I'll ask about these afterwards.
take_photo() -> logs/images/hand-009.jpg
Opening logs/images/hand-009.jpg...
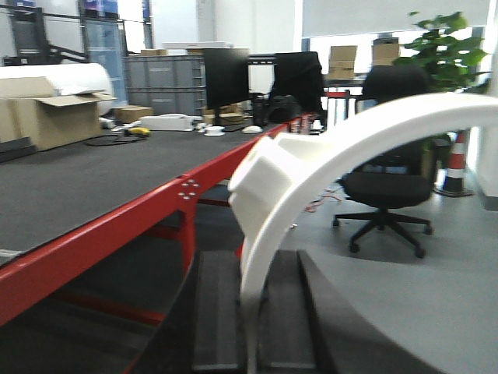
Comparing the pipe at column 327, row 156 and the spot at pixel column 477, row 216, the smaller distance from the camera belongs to the pipe at column 327, row 156.
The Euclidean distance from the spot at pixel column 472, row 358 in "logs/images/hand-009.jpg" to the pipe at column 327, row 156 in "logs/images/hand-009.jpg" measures 173 cm.
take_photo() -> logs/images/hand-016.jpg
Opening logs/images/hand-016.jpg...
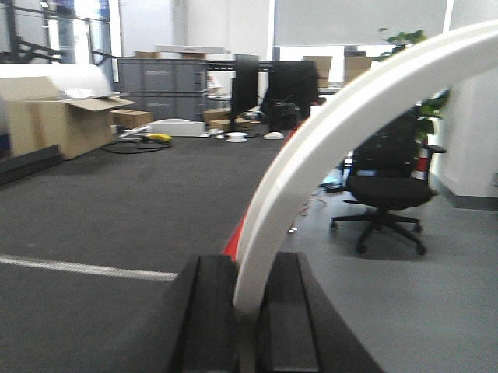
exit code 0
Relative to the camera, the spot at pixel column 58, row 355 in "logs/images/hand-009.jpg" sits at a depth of 156 cm.
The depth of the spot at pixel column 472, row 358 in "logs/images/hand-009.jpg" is 146 cm.
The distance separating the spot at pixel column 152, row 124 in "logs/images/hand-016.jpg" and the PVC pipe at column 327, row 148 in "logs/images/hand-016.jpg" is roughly 212 cm.
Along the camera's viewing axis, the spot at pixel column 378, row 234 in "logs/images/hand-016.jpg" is 255 cm out.
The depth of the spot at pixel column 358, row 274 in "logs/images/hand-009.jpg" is 204 cm.
